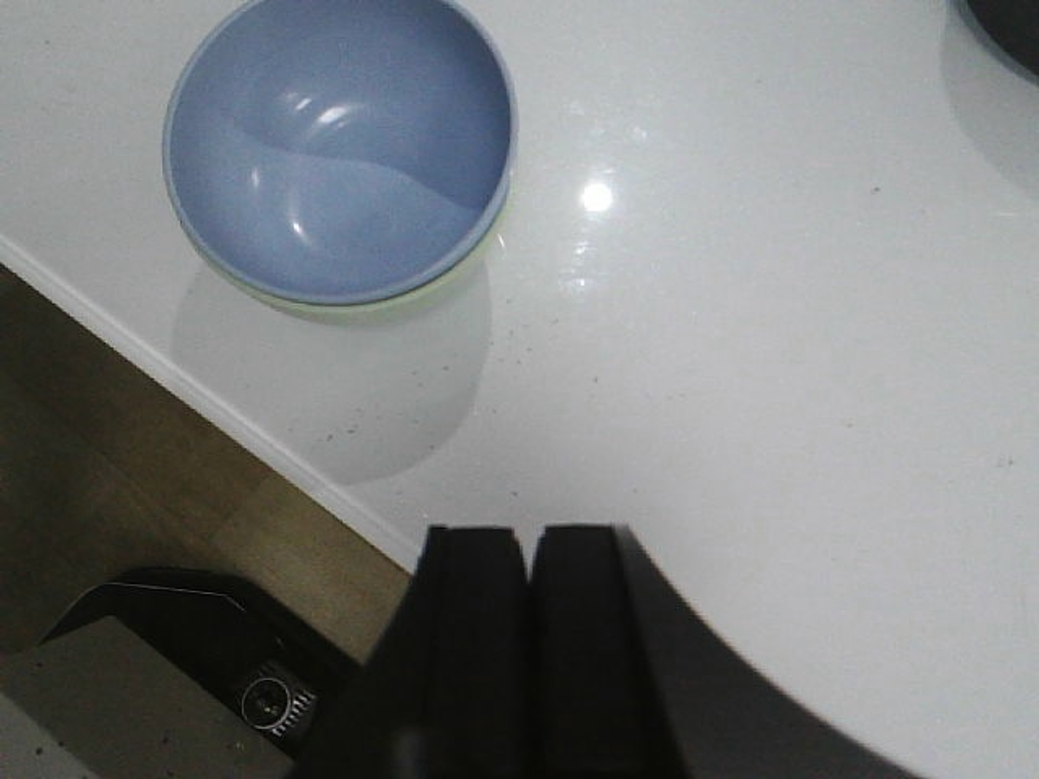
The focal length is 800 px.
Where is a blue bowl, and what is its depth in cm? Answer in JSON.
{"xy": [340, 143], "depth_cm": 35.6}
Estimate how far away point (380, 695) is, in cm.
7.9
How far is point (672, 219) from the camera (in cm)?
37.4
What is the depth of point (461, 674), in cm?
8.2
